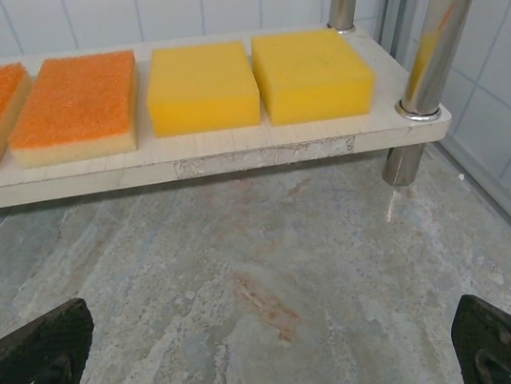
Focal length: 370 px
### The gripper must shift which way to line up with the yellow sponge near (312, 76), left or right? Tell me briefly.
The lateral correction needed for the yellow sponge near (312, 76) is to the right.

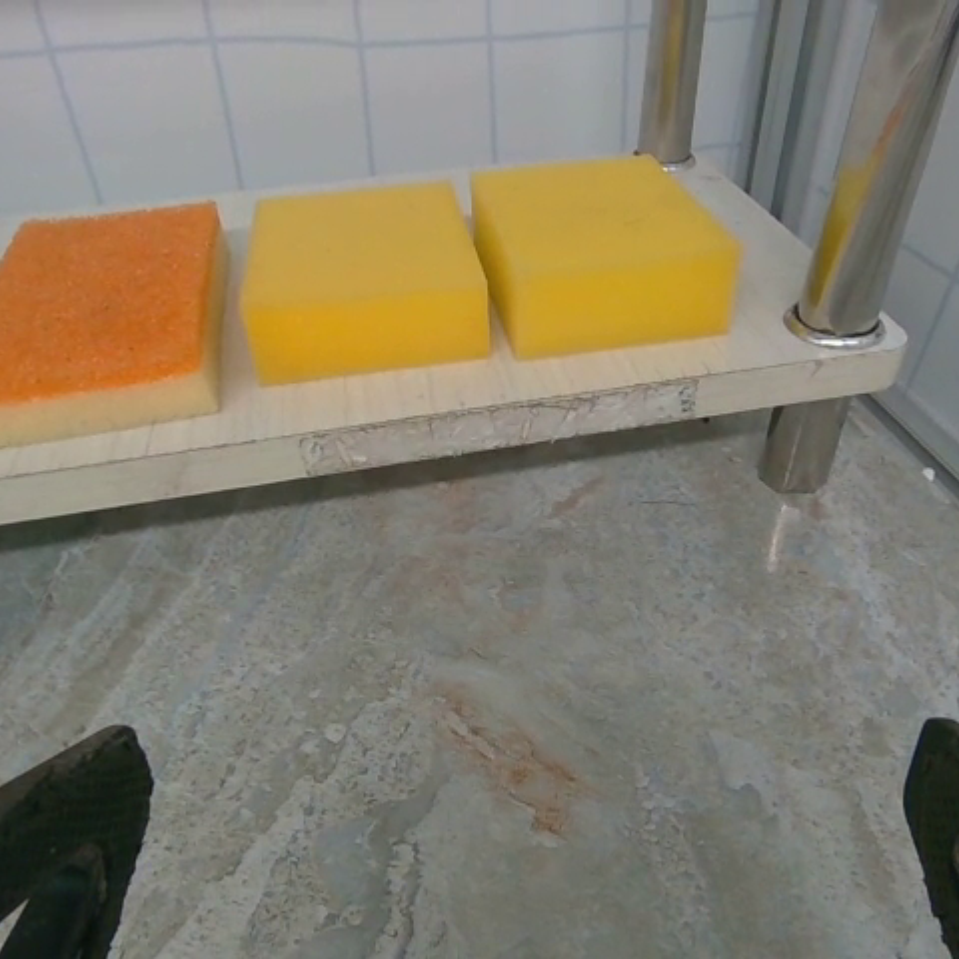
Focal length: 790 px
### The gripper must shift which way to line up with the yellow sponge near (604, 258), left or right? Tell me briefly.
The lateral correction needed for the yellow sponge near (604, 258) is to the right.

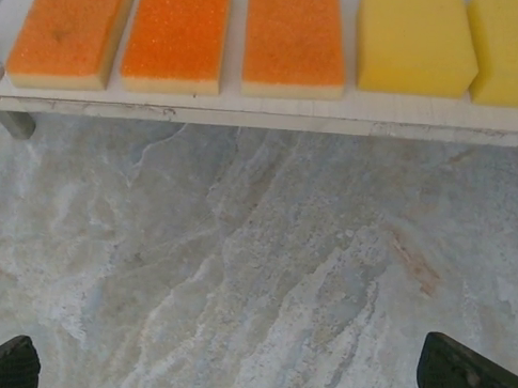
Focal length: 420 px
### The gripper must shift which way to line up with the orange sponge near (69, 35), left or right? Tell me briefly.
The lateral correction needed for the orange sponge near (69, 35) is to the left.

